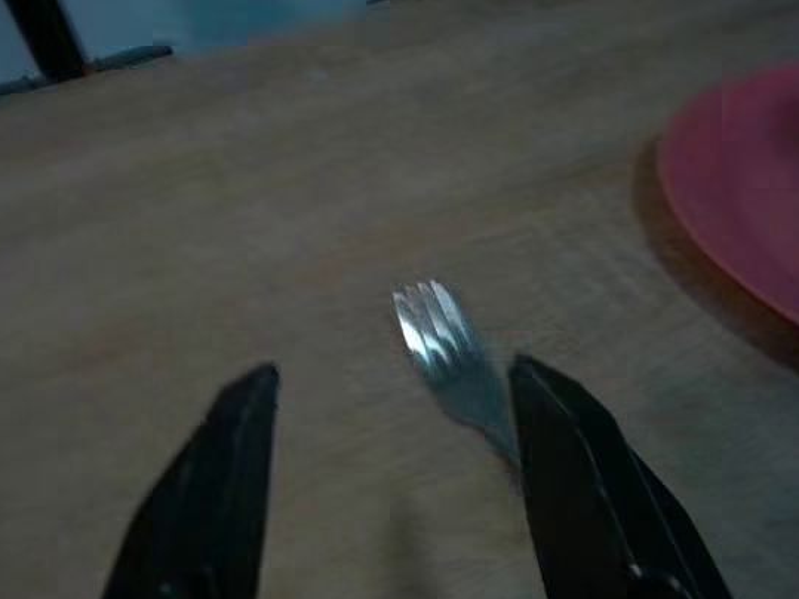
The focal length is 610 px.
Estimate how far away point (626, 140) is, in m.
0.281
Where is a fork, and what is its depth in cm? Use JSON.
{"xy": [452, 365], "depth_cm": 20.3}
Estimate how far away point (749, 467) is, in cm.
17.3
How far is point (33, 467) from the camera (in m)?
0.194
